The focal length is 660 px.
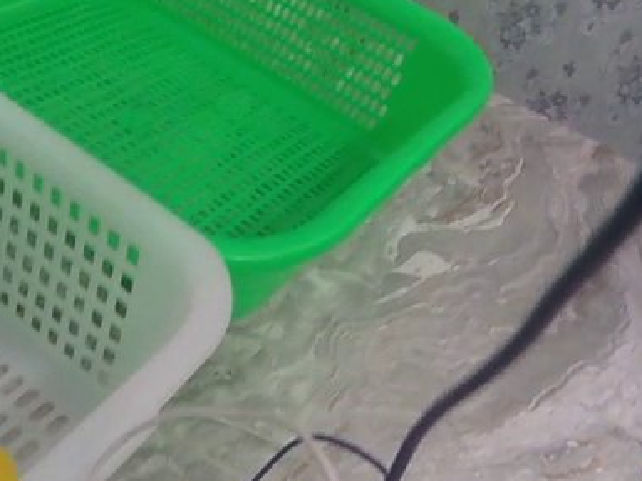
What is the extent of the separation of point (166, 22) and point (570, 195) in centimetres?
33.4

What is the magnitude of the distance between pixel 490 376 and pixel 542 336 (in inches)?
1.96

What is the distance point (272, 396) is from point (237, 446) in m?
0.03

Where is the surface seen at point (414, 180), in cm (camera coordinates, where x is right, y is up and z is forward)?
(6.5, 4.2, 45.5)

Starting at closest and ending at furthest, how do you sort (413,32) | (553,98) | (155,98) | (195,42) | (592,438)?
(592,438)
(413,32)
(155,98)
(195,42)
(553,98)

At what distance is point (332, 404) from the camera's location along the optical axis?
1.062 feet

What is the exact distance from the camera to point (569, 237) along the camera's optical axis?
0.45m

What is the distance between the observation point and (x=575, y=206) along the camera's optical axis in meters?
0.47

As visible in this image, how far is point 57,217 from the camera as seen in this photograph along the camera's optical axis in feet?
0.85

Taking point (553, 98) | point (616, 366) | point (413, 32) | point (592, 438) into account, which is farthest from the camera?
point (553, 98)

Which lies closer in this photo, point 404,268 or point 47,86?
point 404,268

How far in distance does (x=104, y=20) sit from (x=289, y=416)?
34.7 centimetres

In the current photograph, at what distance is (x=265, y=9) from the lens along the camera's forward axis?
0.47 metres

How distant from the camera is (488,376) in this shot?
0.36 m

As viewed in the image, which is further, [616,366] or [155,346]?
[616,366]

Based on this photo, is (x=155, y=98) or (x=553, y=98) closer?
(x=155, y=98)

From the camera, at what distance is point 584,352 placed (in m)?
0.38

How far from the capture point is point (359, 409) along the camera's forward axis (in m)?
0.33

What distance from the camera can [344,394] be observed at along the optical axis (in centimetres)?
32.9

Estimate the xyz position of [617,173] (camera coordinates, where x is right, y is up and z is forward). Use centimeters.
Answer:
(23.4, 5.3, 51.6)

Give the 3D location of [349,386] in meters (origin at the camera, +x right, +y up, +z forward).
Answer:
(0.014, -0.074, 0.333)

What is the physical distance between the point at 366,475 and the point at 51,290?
0.16 m

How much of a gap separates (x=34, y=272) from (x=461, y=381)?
21.8 cm
